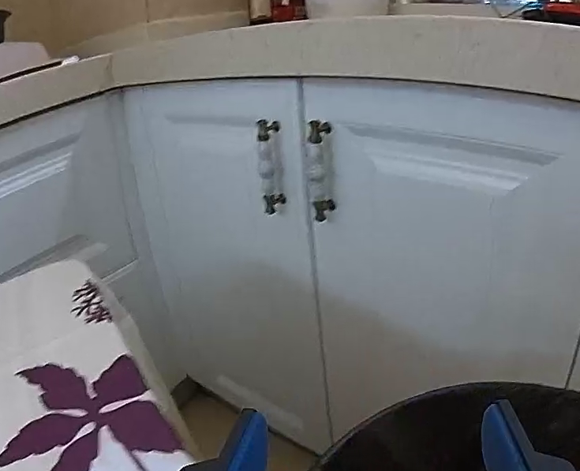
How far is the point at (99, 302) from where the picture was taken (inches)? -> 13.5in
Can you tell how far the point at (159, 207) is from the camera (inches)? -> 32.1in
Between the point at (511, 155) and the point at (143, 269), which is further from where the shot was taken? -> The point at (143, 269)
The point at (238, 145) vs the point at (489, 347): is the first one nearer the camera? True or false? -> False
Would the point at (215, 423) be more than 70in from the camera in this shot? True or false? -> False
